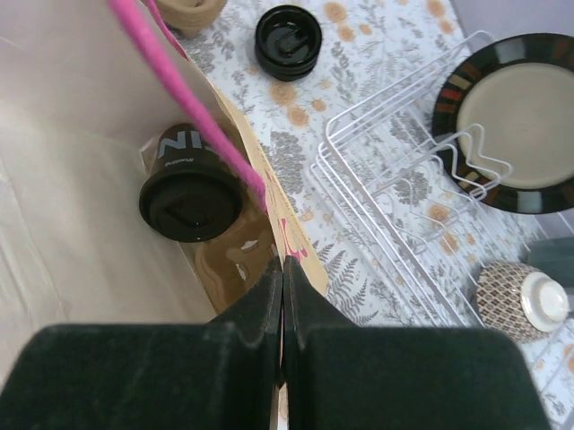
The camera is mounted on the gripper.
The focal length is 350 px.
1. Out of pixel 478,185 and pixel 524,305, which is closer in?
pixel 524,305
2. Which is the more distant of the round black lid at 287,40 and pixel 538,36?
round black lid at 287,40
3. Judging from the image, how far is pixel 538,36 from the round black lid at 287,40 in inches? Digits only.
11.4
